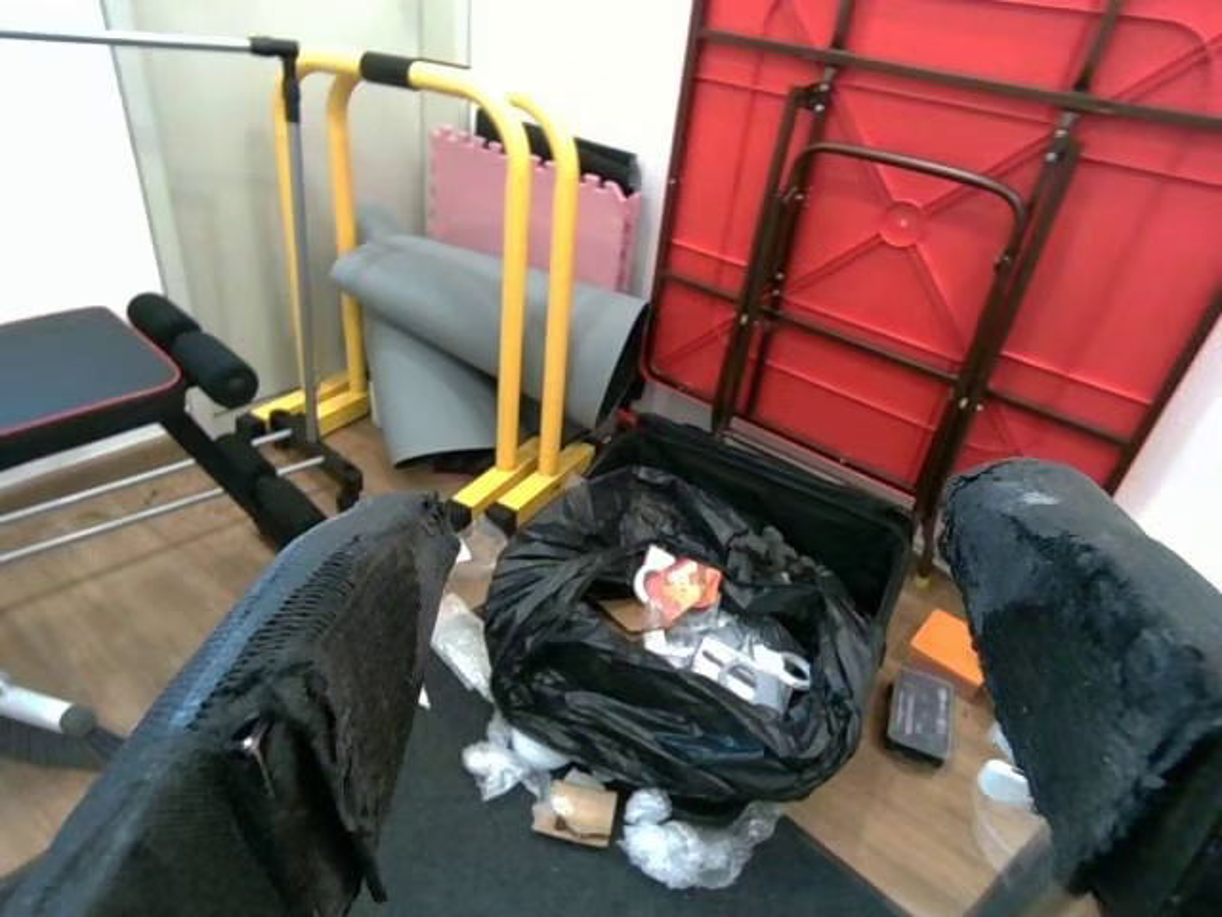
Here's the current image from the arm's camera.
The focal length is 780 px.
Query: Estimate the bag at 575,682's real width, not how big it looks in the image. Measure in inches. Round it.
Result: 20 in
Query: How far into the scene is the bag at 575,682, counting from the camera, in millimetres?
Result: 1043 mm
